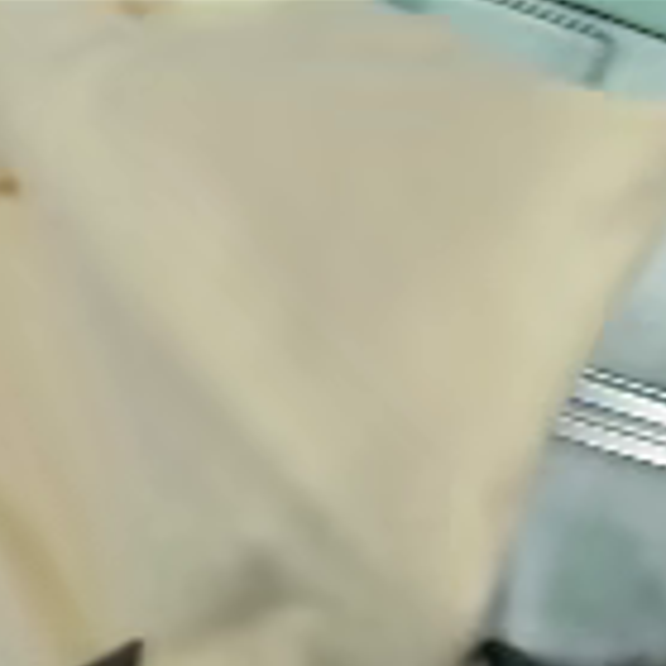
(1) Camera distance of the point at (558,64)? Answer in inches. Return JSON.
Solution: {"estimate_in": 14.7}
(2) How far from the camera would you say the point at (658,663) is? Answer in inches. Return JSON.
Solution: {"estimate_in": 17.3}
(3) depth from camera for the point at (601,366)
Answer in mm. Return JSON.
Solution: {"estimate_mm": 401}
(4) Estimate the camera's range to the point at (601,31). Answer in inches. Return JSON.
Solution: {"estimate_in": 14.6}
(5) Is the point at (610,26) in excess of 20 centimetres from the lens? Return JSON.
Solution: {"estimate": true}
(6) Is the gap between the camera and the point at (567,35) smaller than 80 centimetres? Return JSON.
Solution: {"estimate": true}
